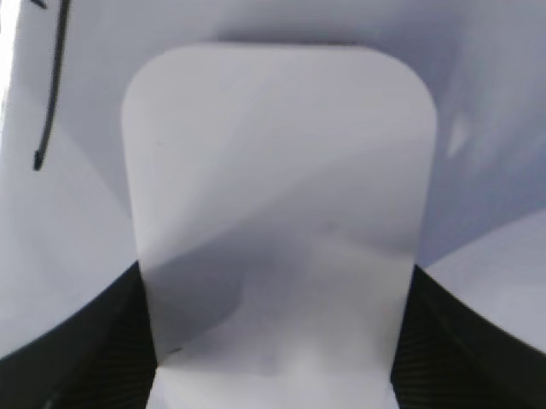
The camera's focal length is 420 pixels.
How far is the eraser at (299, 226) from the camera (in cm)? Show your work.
True span ≈ 6.2 cm
Opposite edges: (134, 226), (420, 226)
Span in the image = 420 - 134 = 286 px
Depth = focal length * true span / span in the image = 420 * 6.2 / 286 = 9.1 cm
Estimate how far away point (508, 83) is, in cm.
11.1
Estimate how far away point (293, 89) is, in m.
0.08
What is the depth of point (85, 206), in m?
0.13
